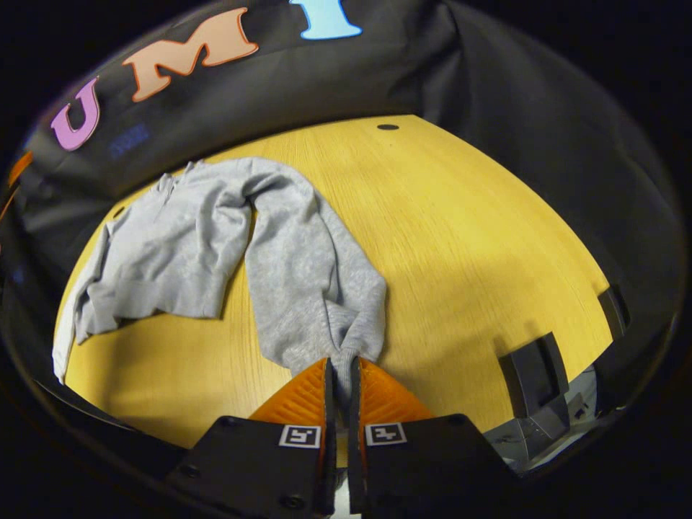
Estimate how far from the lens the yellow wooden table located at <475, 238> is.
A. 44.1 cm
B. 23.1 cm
B
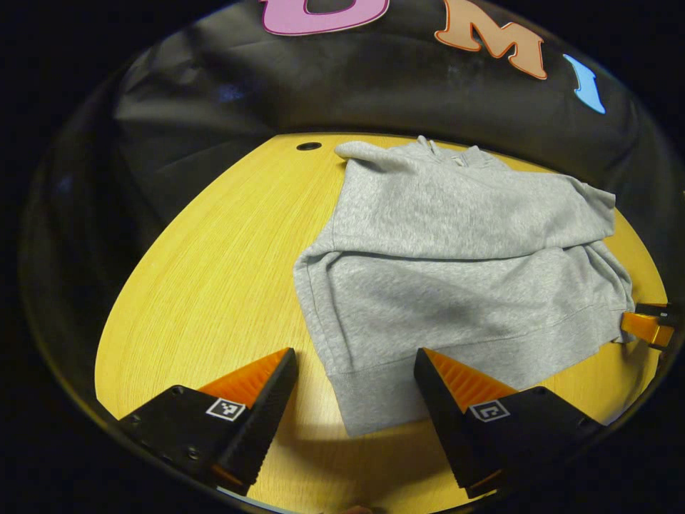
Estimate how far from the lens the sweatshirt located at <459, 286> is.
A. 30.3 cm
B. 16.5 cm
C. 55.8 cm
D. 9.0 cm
B
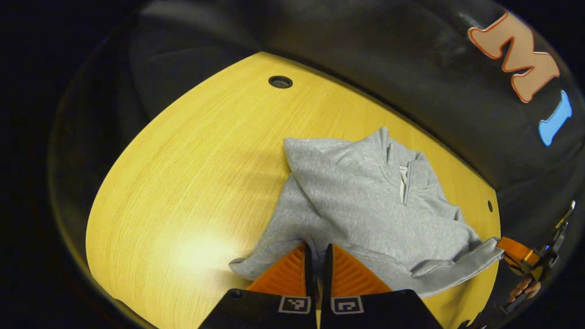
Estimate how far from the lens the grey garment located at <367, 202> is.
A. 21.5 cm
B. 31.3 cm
A
